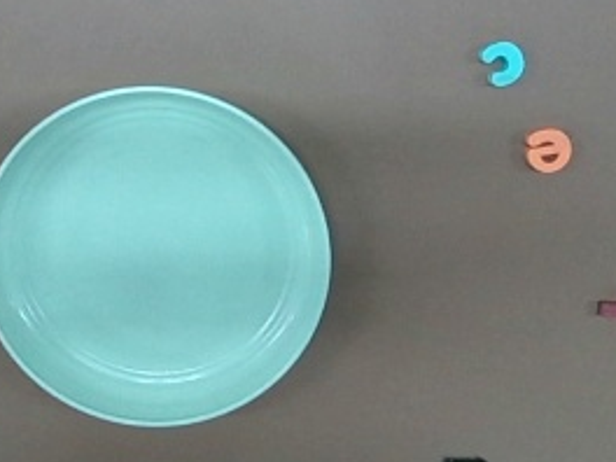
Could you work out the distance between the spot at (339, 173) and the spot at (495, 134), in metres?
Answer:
0.092
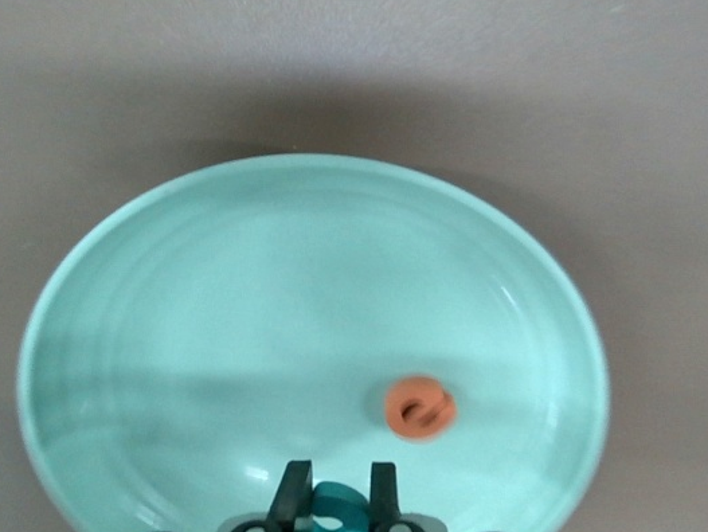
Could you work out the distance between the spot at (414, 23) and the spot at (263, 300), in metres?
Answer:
0.099
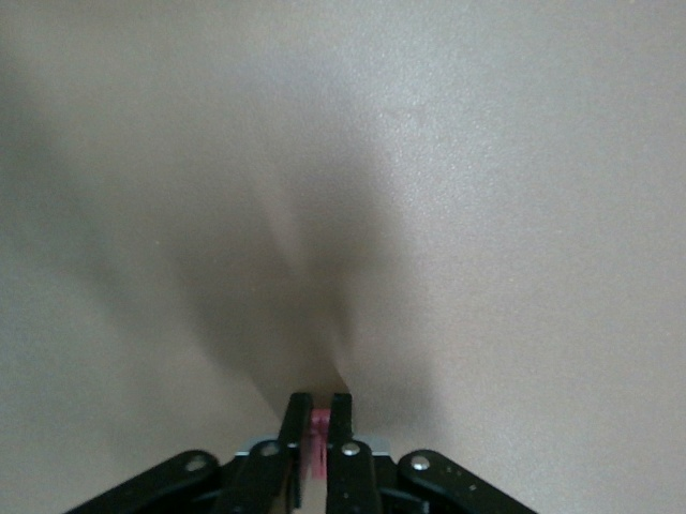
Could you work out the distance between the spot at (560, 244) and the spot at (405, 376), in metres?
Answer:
0.072
